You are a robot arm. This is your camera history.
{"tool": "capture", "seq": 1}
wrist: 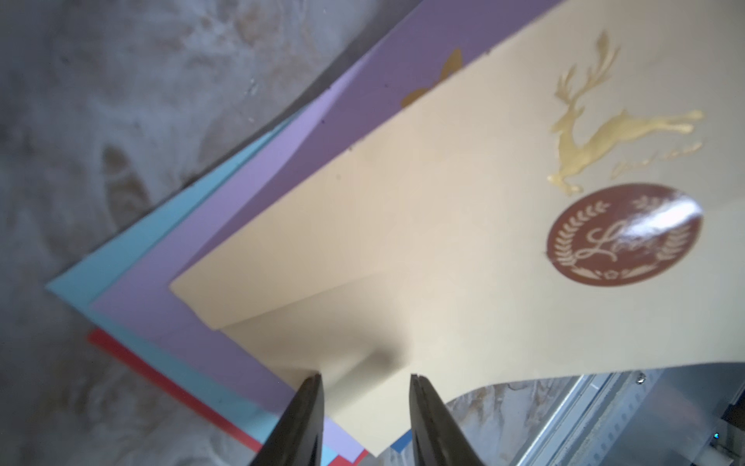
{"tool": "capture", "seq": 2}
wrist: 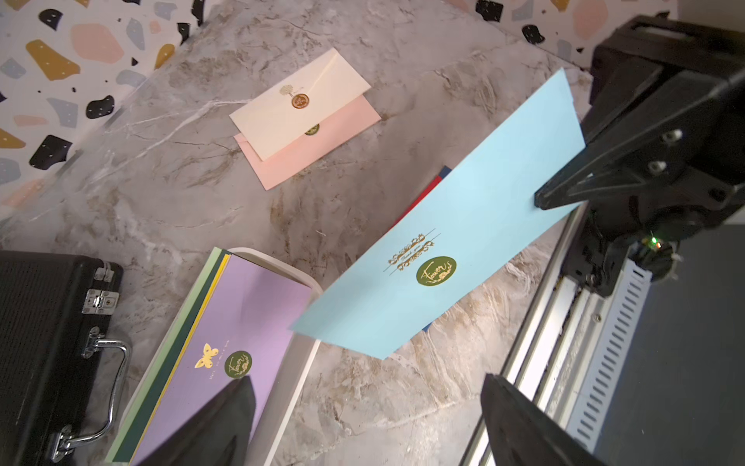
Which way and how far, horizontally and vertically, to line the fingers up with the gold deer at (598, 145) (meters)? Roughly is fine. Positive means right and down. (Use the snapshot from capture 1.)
0.06, -0.08

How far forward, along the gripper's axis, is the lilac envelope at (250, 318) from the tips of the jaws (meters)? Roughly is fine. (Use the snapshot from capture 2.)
0.18

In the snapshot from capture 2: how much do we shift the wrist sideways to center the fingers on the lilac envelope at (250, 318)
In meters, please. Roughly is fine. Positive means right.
-0.14

